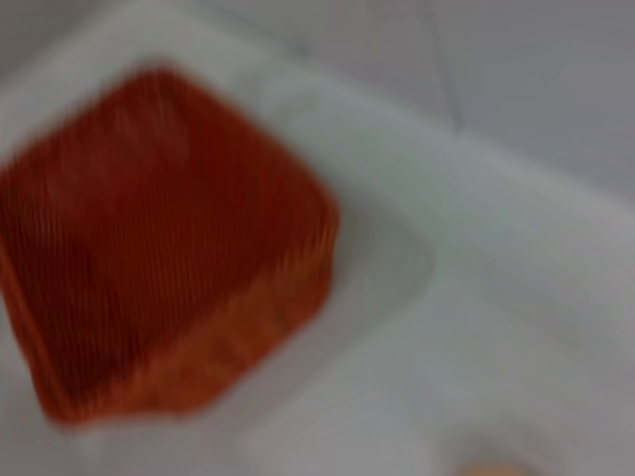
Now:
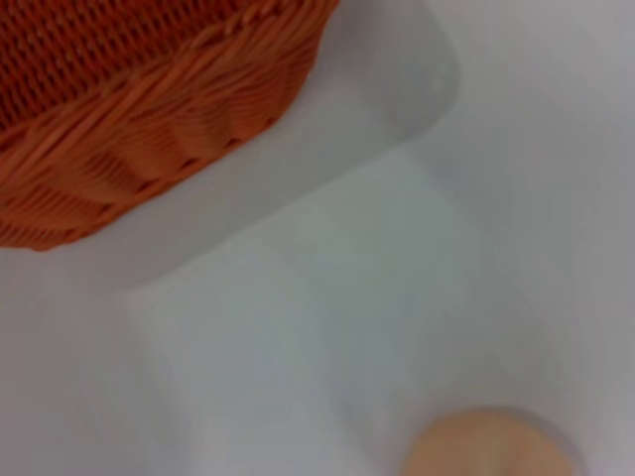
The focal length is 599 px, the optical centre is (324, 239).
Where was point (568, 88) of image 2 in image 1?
[532, 236]
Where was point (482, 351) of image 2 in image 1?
[513, 445]
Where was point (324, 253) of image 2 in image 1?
[378, 390]
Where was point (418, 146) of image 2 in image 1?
[432, 297]
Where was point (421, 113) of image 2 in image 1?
[429, 274]
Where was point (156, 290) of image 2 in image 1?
[258, 442]
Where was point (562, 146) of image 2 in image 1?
[537, 277]
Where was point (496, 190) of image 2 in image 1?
[496, 319]
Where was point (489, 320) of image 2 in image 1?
[513, 419]
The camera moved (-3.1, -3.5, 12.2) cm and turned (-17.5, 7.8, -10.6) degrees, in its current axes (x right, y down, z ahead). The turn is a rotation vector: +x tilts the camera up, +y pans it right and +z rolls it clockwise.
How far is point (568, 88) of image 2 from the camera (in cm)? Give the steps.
Match in image 1: (532, 236)
Lens distortion: small
Without the rotation = (532, 236) rotated by (17.5, -7.8, 10.6) degrees = (464, 83)
Disparity in x = 464 - 568 = -104 px
Pixels from centre = 464 - 324 = 140 px
Depth = (focal length * move right - pixels from centre * move ahead) / disparity = (599 * (-3.1) - 140 * 12.2) / (-104) = (-1856.9 - 1708) / (-104) = -3564.9 / (-104) = 34.3 cm
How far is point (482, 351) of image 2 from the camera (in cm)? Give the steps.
Match in image 1: (513, 445)
Lens distortion: small
Without the rotation = (513, 445) rotated by (17.5, -7.8, 10.6) degrees = (397, 273)
Disparity in x = 397 - 482 = -85 px
Pixels from centre = 397 - 324 = 73 px
Depth = (focal length * move right - pixels from centre * move ahead) / disparity = (599 * (-3.1) - 73 * 12.2) / (-85) = (-1856.9 - 890.6) / (-85) = -2747.5 / (-85) = 32.3 cm
